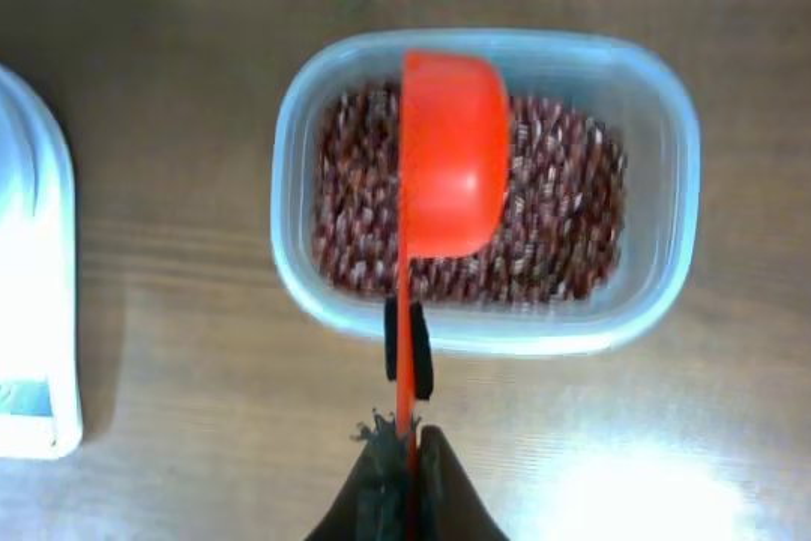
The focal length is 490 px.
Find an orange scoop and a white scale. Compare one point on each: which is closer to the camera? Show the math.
Orange scoop: pixel (454, 125), depth ≈ 12.8 cm
White scale: pixel (9, 414), depth ≈ 26.6 cm
Depths: 12.8 < 26.6
Answer: orange scoop
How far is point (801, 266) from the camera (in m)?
0.24
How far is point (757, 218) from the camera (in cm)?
24.5
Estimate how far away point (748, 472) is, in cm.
24.7
